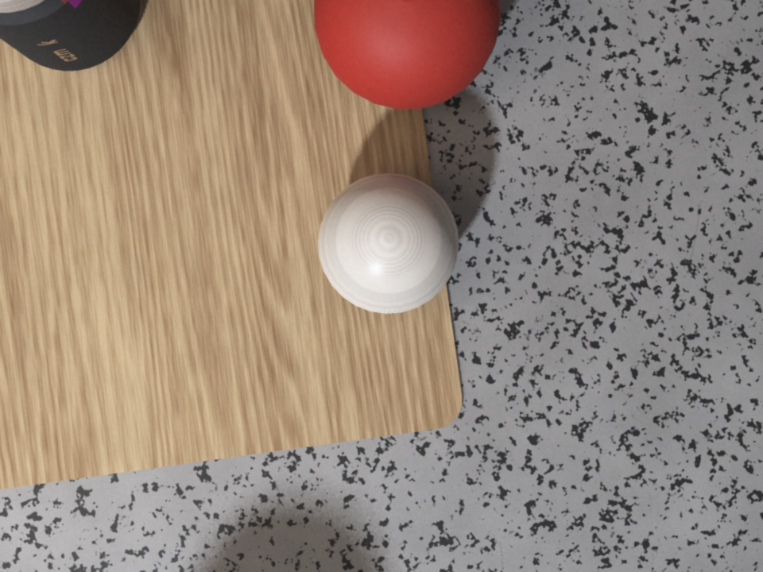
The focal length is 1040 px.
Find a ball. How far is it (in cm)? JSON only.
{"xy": [388, 243], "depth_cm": 39.1}
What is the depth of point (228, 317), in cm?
44.8
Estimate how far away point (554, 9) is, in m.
0.453
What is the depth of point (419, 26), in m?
0.383
